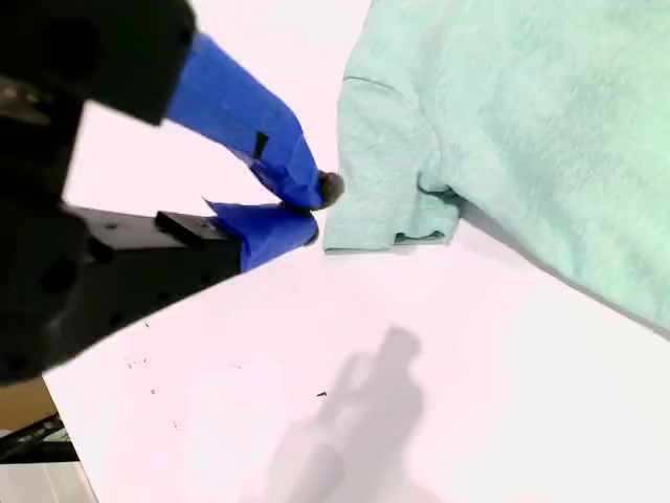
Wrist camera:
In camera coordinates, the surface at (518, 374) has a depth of 15cm.
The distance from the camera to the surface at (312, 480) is 19cm.
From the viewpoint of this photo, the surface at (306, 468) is 19cm away.
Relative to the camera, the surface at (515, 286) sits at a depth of 16cm.
